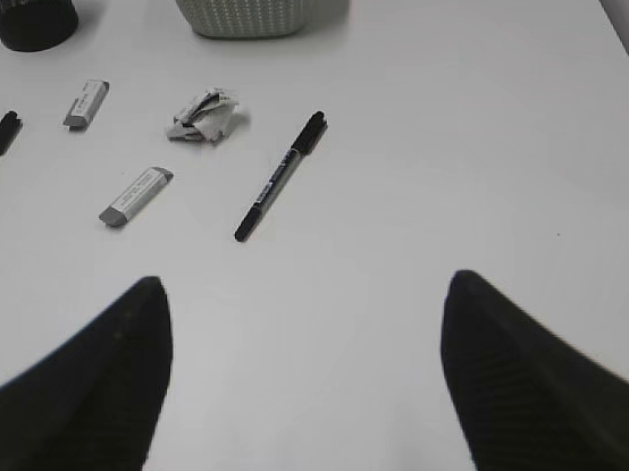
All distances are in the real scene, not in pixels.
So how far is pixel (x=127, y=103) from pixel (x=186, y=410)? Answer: 28.3 cm
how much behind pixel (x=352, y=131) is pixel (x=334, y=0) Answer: 10.6 cm
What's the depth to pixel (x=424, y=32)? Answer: 53.2 cm
